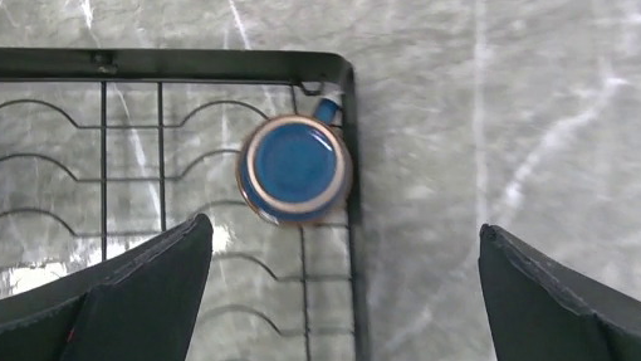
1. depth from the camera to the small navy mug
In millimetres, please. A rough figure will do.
260 mm
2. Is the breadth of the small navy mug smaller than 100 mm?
yes
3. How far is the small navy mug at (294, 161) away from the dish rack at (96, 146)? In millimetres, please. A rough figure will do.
173 mm
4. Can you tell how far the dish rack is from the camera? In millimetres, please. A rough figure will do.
343 mm
